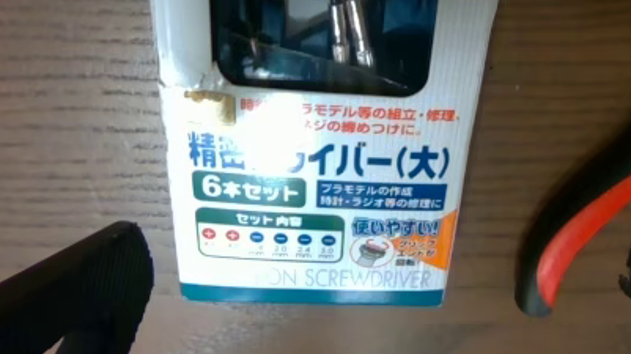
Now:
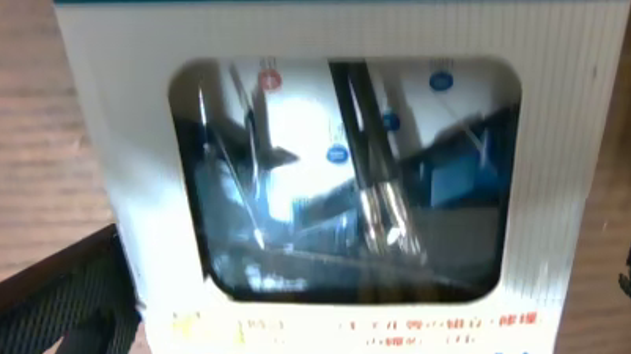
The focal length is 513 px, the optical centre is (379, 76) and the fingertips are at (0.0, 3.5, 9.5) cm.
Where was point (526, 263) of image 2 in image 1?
[447, 68]
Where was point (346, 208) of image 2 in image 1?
[320, 30]
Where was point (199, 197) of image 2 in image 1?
out of view
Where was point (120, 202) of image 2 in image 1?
out of view
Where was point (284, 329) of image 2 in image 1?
[267, 109]
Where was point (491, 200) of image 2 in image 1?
[426, 30]
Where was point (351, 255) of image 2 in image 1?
[321, 56]
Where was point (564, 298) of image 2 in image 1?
[475, 102]
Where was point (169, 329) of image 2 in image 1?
[180, 106]
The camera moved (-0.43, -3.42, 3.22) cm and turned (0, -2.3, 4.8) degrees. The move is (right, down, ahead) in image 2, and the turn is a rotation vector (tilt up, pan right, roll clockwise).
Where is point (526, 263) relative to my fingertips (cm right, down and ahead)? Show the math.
Same point in image 1: (447, 68)
Lens distortion: small
Corrected for the turn = (447, 68) rotated by (0, 2.3, -4.8) degrees = (467, 61)
Disparity in y = 61 - 263 = -202 px
Pixels from centre = 61 - 76 = -15 px
Depth = (focal length × move down - pixels from centre × move ahead) / disparity = (513 × (-3.42) - (-15) × 3.22) / (-202) = (-1754.46 - (-48.3)) / (-202) = -1706.16 / (-202) = 8.4 cm
Right of the camera = (x - centre x) × depth / focal length = (526 - 379) × 8.4 / 513 = 2.4 cm
Down from the camera = (y - centre y) × depth / focal length = (263 - 76) × 8.4 / 513 = 3.1 cm
Offset = (right, down, depth) - fingertips = (2.4, 3.1, 8.4) - (0.0, 3.5, 9.5) = (2.4, -0.4, -1.1) cm
If I closed now, would that point be between the fingertips? maybe
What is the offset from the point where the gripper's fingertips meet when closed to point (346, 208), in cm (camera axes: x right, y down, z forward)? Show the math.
Same point in image 1: (320, 30)
Lens distortion: small
Corrected for the turn = (320, 30) rotated by (0, 2.3, -4.8) degrees = (337, 34)
Disparity in y = 34 - 208 = -174 px
Pixels from centre = 34 - 76 = -42 px
Depth = (focal length × move down - pixels from centre × move ahead) / disparity = (513 × (-3.42) - (-42) × 3.22) / (-174) = (-1754.46 - (-135.24)) / (-174) = -1619.22 / (-174) = 9.3 cm
Right of the camera = (x - centre x) × depth / focal length = (346 - 379) × 9.3 / 513 = -0.6 cm
Down from the camera = (y - centre y) × depth / focal length = (208 - 76) × 9.3 / 513 = 2.4 cm
Offset = (right, down, depth) - fingertips = (-0.6, 2.4, 9.3) - (0.0, 3.5, 9.5) = (-0.6, -1.1, -0.2) cm
If I closed now, would that point be between the fingertips? maybe
